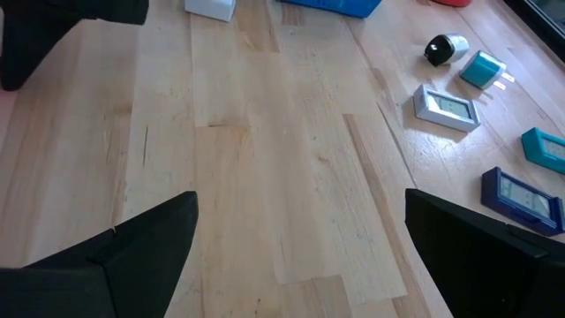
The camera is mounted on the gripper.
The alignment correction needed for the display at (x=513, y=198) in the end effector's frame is 7.5 inches right and 2.5 inches down.
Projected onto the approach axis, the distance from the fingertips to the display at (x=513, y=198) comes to 4.8 inches.
